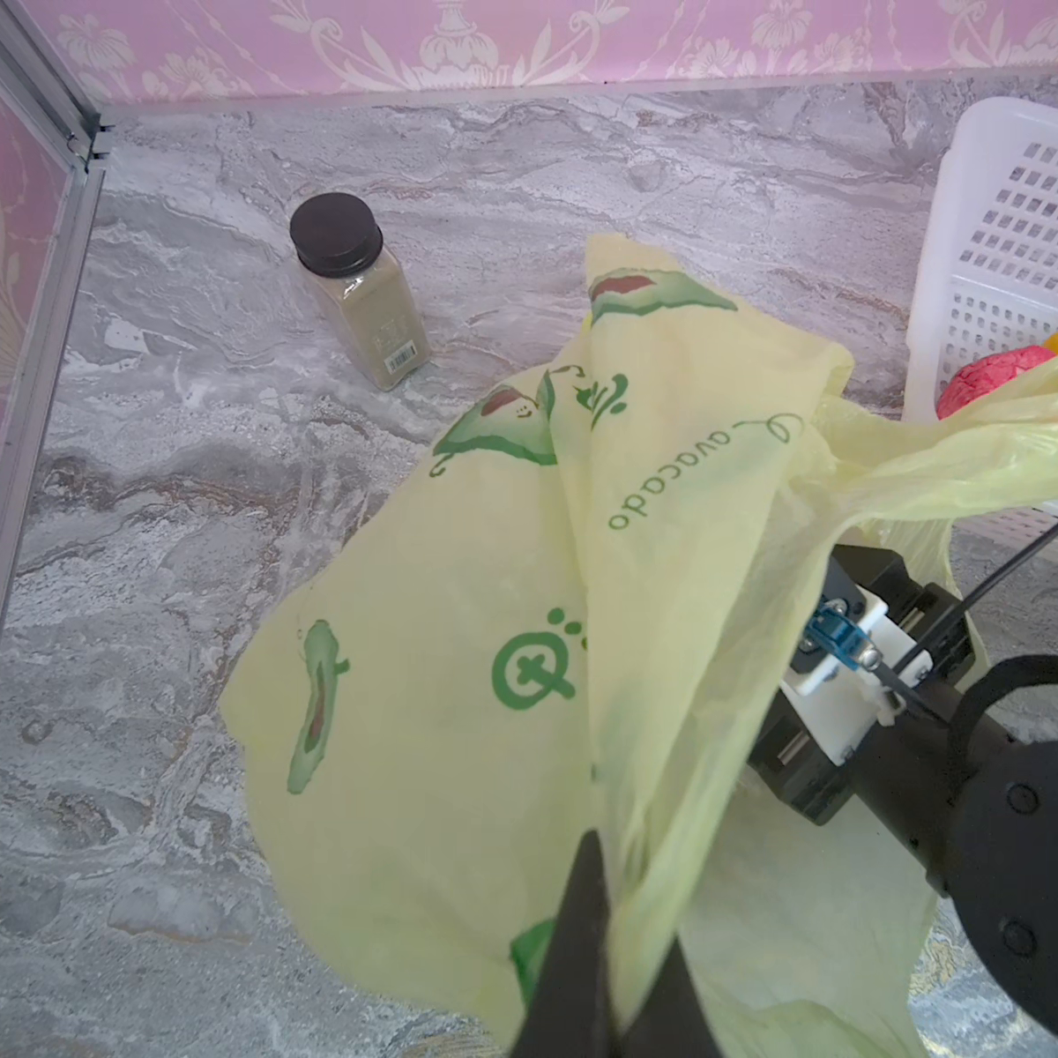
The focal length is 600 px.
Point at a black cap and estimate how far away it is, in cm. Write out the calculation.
Location: (337, 236)
Edge pixels: (319, 194), (351, 273)
Apparent span = √((351 − 319)² + (273 − 194)²) = 85 px
Real span ≈ 4.3 cm
Depth = focal length × real span ÷ apparent span = 600 × 4.3 ÷ 85 = 30.4 cm
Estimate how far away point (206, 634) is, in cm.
33.1
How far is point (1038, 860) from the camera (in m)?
0.13
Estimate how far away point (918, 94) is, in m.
0.53
